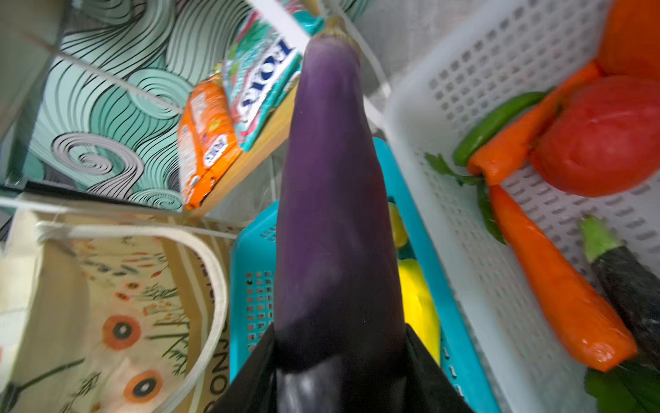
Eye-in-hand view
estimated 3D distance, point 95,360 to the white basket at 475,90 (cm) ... 38.3
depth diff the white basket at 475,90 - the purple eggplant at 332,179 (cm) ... 12.5
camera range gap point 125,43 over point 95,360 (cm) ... 25.0
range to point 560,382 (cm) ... 14.0
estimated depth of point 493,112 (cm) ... 22.2
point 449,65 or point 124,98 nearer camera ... point 449,65
